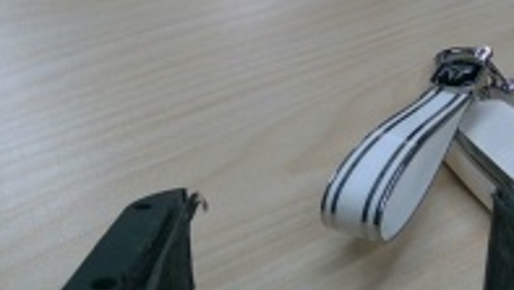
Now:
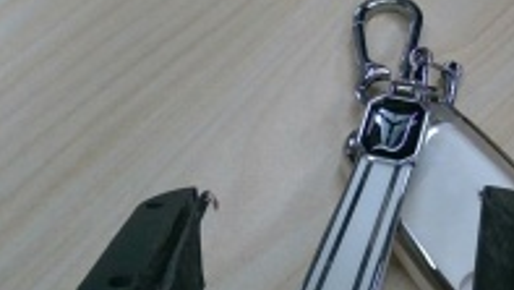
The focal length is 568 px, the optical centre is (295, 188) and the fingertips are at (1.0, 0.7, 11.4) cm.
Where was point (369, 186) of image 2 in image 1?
[434, 99]
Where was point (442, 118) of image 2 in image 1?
[499, 94]
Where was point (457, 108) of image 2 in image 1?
out of view
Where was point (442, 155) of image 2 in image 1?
[499, 113]
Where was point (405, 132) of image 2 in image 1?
[467, 74]
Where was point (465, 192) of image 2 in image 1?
out of view
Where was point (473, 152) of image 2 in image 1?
out of view
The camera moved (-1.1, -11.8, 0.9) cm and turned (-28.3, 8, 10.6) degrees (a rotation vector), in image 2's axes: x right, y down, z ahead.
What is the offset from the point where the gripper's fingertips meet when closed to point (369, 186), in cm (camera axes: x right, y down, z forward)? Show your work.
Match in image 1: (434, 99)
Lens distortion: small
Without the rotation = (434, 99) rotated by (28.3, -8, -10.6) degrees = (322, -259)
Disparity in y = -259 - 186 = -445 px
Pixels from centre = -259 - 188 = -447 px
Depth = (focal length · move down - pixels from centre · move ahead) / disparity = (568 · (-11.8) - (-447) · 0.9) / (-445) = (-6702.4 - (-402.3)) / (-445) = -6300.1 / (-445) = 14.2 cm
Right of the camera = (x - centre x) · depth / focal length = (369 - 295) · 14.2 / 568 = 1.8 cm
Down from the camera = (y - centre y) · depth / focal length = (186 - 188) · 14.2 / 568 = 0.0 cm
From the fingertips = (right, down, depth) - fingertips = (1.8, 0.0, 14.2) - (1.0, 0.7, 11.4) = (0.8, -0.7, 2.8) cm
Between the fingers? no
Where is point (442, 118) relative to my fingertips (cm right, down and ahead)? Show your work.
Match in image 1: (499, 94)
Lens distortion: small
Without the rotation = (499, 94) rotated by (28.3, -8, -10.6) degrees = (398, -278)
Disparity in y = -278 - 118 = -396 px
Pixels from centre = -278 - 188 = -466 px
Depth = (focal length · move down - pixels from centre · move ahead) / disparity = (568 · (-11.8) - (-466) · 0.9) / (-396) = (-6702.4 - (-419.4)) / (-396) = -6283 / (-396) = 15.9 cm
Right of the camera = (x - centre x) · depth / focal length = (442 - 295) · 15.9 / 568 = 4.1 cm
Down from the camera = (y - centre y) · depth / focal length = (118 - 188) · 15.9 / 568 = -2.0 cm
From the fingertips = (right, down, depth) - fingertips = (4.1, -2.0, 15.9) - (1.0, 0.7, 11.4) = (3.1, -2.7, 4.5) cm
Between the fingers? no
